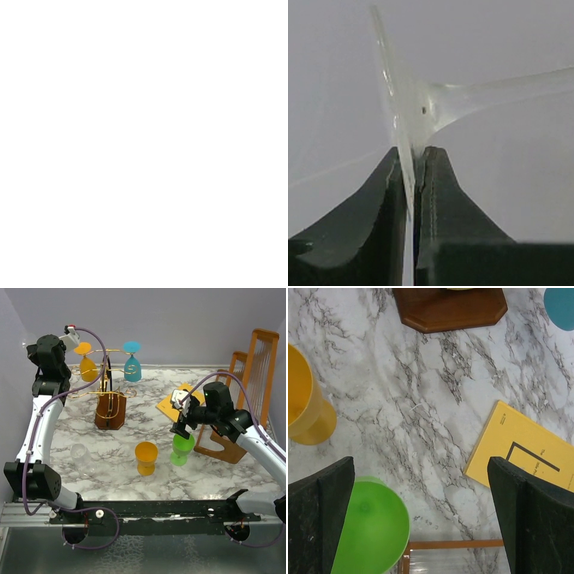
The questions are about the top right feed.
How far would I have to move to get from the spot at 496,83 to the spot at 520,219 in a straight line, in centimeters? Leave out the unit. 10.6
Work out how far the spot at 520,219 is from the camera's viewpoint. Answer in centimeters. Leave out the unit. 37.0
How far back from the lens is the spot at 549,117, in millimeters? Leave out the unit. 380
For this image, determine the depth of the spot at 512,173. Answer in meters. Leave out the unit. 0.367
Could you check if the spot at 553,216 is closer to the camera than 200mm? no
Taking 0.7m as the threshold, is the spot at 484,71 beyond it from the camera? no
